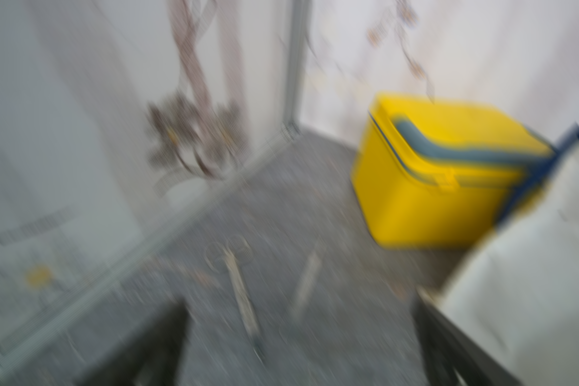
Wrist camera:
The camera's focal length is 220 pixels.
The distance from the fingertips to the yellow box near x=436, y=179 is 0.202 m.
